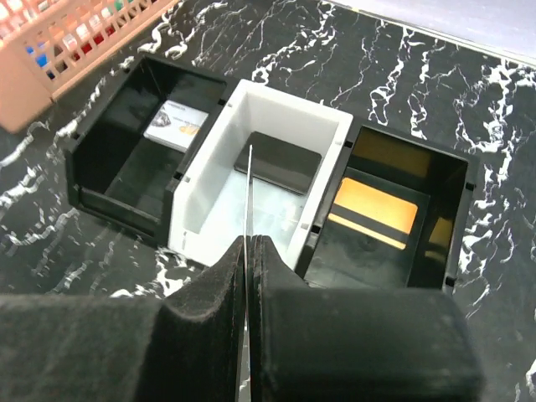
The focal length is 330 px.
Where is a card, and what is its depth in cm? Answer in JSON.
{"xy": [177, 121], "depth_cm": 39.7}
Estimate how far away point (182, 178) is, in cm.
29.3
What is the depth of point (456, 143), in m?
0.394
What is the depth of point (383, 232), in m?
0.347
